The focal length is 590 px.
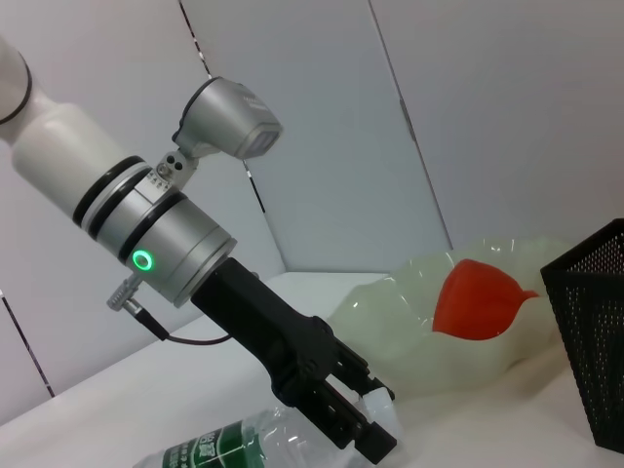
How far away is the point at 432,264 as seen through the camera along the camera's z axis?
0.58 m

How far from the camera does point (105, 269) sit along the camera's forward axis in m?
0.86

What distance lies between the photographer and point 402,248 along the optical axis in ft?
2.42

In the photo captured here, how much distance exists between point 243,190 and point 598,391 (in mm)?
714

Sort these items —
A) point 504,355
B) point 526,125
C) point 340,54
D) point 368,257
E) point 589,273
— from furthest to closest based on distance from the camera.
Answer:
point 368,257 → point 340,54 → point 526,125 → point 504,355 → point 589,273

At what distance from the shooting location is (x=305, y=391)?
1.138ft

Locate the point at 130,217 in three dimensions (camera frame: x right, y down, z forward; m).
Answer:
(-0.109, -0.010, 0.344)

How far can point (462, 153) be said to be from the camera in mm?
597

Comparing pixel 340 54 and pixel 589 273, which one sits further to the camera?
pixel 340 54

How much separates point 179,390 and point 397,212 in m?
0.32

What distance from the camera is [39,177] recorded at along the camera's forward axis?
1.133ft

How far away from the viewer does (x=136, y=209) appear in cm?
34.5

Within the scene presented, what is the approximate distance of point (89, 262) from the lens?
2.772ft

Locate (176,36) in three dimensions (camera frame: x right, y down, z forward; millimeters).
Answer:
(-212, -298, 892)

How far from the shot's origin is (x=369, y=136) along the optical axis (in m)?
0.70

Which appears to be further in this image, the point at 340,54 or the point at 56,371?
the point at 56,371

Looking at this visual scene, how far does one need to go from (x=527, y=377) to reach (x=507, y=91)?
0.25 meters

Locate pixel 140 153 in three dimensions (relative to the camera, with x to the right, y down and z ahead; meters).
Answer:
(-0.262, -0.121, 0.873)

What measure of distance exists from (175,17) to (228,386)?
1.871 ft

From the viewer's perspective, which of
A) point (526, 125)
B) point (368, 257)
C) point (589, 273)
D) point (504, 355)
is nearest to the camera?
point (589, 273)

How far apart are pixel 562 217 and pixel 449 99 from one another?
0.15 metres

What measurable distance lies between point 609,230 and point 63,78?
2.402ft

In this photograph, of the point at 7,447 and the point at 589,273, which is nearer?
the point at 589,273
